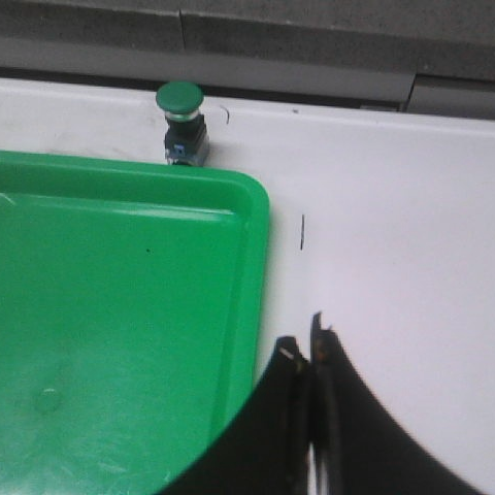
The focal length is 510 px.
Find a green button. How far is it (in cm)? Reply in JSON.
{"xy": [179, 97], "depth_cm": 40.9}
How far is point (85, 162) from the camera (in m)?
0.417
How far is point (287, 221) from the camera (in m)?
0.438
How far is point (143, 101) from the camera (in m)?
0.514
